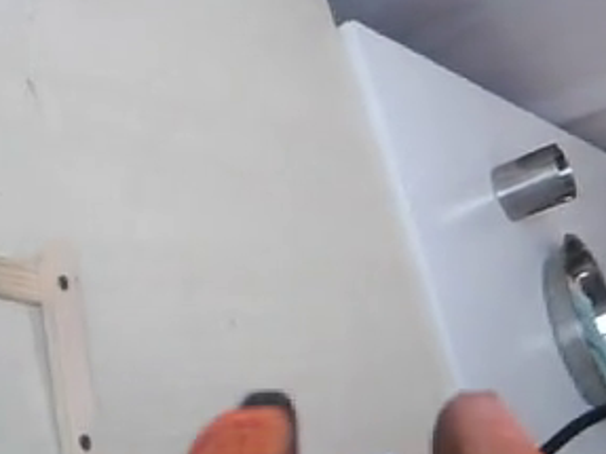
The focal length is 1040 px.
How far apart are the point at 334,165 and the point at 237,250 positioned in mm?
217

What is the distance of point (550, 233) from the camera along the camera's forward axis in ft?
4.58

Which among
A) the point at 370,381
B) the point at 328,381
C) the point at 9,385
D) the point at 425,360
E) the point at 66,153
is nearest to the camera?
the point at 9,385

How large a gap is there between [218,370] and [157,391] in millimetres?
62

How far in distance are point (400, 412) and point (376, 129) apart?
0.998ft

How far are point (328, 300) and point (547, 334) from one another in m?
0.52

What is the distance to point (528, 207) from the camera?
1237mm

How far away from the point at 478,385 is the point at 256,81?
35.7 centimetres

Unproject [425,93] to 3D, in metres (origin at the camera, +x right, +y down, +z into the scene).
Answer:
(0.137, -0.148, 1.146)

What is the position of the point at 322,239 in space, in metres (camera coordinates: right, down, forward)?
(0.015, 0.010, 0.805)

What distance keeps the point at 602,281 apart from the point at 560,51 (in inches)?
14.21

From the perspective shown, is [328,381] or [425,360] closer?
[328,381]

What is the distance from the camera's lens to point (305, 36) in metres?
0.94

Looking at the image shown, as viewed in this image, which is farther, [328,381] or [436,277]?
[436,277]

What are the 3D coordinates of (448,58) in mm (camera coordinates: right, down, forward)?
(204, -237, 1435)

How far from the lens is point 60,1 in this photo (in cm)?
62.6

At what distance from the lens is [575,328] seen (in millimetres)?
1231

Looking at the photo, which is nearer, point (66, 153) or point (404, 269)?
point (66, 153)

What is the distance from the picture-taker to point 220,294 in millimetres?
650

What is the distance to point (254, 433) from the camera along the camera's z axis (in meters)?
0.10

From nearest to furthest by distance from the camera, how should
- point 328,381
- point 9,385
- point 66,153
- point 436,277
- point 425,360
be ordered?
point 9,385 → point 66,153 → point 328,381 → point 425,360 → point 436,277

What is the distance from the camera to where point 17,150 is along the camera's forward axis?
0.54m

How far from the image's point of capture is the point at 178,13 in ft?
2.46
